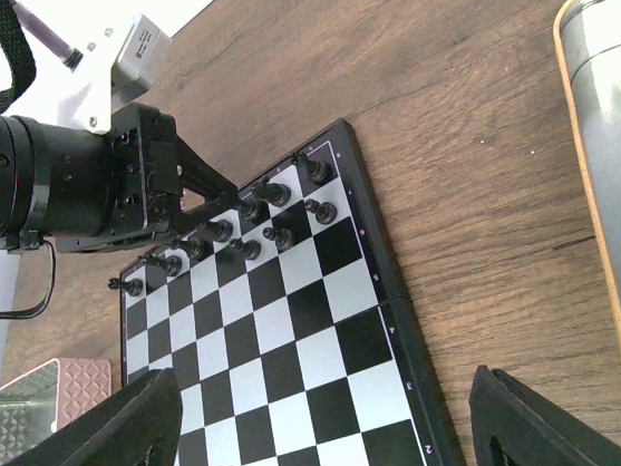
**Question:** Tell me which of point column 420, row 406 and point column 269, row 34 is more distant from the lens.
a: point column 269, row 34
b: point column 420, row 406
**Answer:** a

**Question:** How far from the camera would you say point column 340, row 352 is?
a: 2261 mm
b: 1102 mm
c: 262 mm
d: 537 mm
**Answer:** c

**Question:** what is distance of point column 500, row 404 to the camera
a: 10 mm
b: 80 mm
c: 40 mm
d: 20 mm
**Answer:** b

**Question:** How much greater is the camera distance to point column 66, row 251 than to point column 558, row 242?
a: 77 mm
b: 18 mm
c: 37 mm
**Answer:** c

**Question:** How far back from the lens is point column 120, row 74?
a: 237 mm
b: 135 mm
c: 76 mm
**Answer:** a

